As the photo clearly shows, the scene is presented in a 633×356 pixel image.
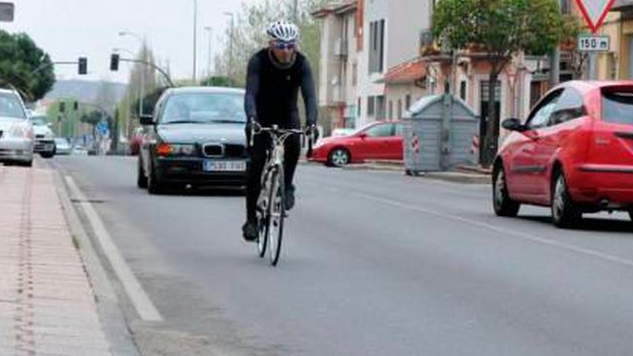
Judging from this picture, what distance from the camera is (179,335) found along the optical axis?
33.2 feet

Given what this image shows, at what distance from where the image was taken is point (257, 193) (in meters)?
15.0

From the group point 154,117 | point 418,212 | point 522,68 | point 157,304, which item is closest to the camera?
point 157,304

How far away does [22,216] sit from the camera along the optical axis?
715 inches

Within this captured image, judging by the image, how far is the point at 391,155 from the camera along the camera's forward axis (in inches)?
2321

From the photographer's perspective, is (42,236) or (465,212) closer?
(42,236)

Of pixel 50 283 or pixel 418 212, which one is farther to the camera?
pixel 418 212

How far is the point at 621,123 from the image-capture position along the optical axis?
772 inches

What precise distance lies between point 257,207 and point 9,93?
81.4 feet

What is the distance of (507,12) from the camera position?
4265 centimetres

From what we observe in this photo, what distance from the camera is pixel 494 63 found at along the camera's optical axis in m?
44.1

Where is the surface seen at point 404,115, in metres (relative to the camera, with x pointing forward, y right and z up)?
(46.93, 2.18, 1.54)

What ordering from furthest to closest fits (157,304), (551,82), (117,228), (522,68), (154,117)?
(522,68)
(551,82)
(154,117)
(117,228)
(157,304)

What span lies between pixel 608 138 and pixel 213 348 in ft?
34.2

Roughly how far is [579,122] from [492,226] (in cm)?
142

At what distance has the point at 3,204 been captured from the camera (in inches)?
783

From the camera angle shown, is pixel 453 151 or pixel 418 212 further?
pixel 453 151

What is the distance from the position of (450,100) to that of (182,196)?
70.5 ft

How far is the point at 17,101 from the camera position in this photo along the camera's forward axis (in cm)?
3882

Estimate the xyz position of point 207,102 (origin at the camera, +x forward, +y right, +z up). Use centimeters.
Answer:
(2715, -156, 109)

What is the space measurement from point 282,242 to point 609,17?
3280cm

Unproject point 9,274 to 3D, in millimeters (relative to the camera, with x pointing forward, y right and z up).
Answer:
(12282, -1991, -625)

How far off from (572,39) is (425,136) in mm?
4280
